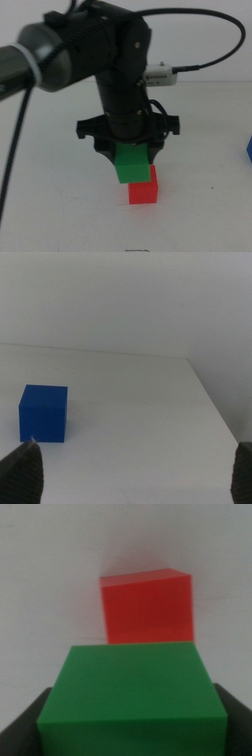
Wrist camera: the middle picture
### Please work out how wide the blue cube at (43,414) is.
53 mm.

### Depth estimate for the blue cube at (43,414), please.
364 mm.

